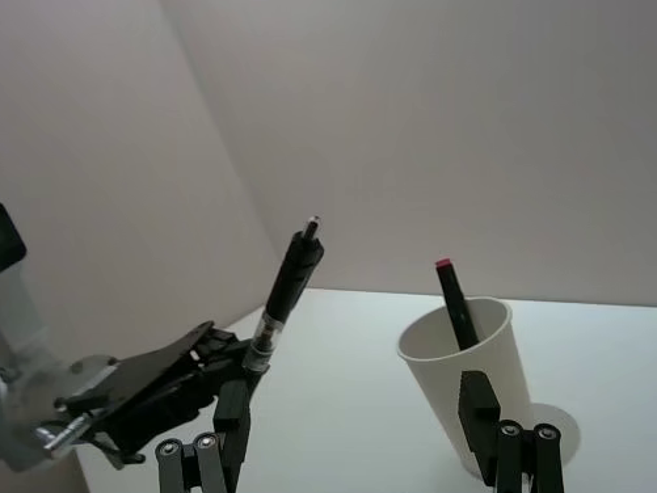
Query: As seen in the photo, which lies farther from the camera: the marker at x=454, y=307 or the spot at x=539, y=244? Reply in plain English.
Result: I'd go with the spot at x=539, y=244.
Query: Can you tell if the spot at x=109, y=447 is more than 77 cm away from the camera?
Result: no
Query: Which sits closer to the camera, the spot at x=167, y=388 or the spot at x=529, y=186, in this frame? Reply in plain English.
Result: That's the spot at x=167, y=388.
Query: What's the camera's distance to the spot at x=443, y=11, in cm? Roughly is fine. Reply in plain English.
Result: I'd say 54 cm.
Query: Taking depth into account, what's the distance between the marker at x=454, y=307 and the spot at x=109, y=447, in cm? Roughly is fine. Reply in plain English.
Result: Somewhere around 27 cm.
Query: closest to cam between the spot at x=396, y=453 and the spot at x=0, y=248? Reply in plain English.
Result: The nearer one is the spot at x=0, y=248.
